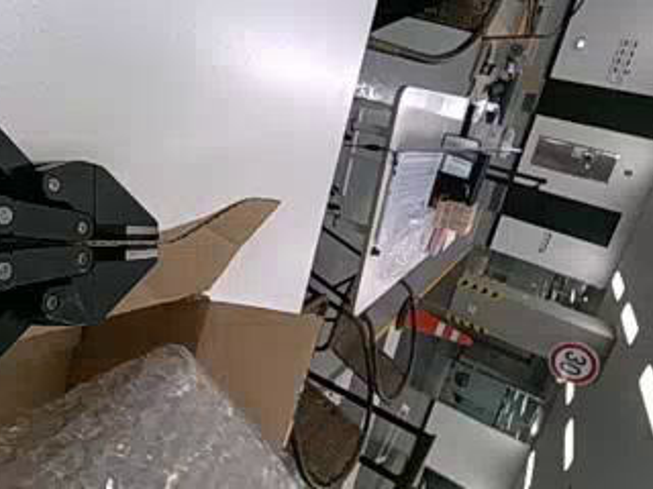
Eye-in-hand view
quick check: point [325, 363] or point [354, 37] closer to cam?
1: point [325, 363] 2: point [354, 37]
2
Distance, point [135, 60] to point [354, 37]?
1: 28 cm 2: 17 cm 3: 74 cm 4: 45 cm
1
Tell me the distance from the viewpoint to point [135, 60].
1: 53 cm 2: 28 cm
2
Is the distance from the camera to point [574, 420] smaller than the distance from the camera to point [537, 455]?
1: No 2: Yes
2
Compared with point [641, 320], is point [611, 90] closer to the camera?
1: Yes 2: No
2
I'm wondering how far point [537, 455] is from point [325, 363].
1: 852 cm 2: 410 cm 3: 1769 cm
1
